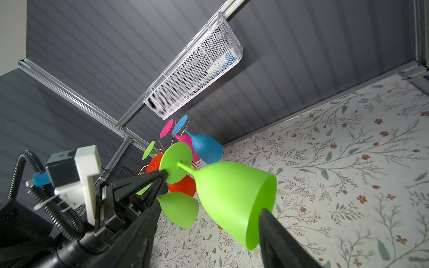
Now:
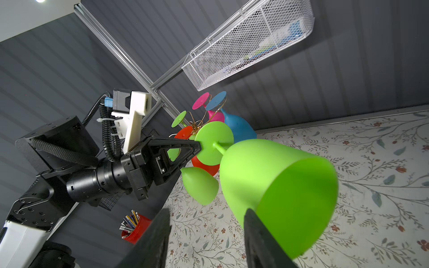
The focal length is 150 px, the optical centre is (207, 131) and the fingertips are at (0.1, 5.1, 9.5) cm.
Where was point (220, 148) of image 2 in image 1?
[185, 167]
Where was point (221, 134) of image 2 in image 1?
[182, 153]
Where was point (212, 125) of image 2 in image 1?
[173, 148]
